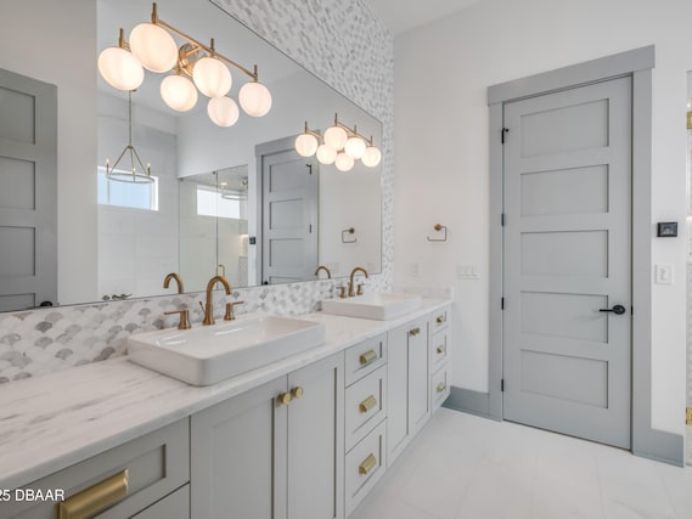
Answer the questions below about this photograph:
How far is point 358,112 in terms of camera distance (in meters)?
2.46

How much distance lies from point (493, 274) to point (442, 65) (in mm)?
1748

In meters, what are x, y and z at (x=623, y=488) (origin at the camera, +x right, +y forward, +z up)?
(1.47, 1.70, -1.21)

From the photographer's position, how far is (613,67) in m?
2.03

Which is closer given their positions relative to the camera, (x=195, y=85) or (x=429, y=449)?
(x=195, y=85)

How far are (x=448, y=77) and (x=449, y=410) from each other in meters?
2.68

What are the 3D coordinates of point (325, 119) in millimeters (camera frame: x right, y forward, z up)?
(-135, 2190, 929)

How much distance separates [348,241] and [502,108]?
152 cm

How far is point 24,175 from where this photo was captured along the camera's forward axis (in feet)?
3.27

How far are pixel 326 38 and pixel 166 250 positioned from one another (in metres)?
1.72

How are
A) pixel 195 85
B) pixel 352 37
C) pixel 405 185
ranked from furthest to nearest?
pixel 405 185, pixel 352 37, pixel 195 85

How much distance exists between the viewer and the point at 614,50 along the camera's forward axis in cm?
205

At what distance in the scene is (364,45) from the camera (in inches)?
98.8

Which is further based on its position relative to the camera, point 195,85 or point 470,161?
point 470,161

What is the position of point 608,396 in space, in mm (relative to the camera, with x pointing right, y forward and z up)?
(1693, 2074, -884)

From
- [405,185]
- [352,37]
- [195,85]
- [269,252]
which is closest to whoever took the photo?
[195,85]

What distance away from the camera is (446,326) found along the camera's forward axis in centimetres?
251

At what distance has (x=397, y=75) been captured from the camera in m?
2.92

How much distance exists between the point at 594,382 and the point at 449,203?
1581 millimetres

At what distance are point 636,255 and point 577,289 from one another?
1.25 ft

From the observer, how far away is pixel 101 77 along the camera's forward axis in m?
1.15

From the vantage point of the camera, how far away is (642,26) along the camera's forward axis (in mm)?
1968

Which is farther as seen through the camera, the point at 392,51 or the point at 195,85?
the point at 392,51
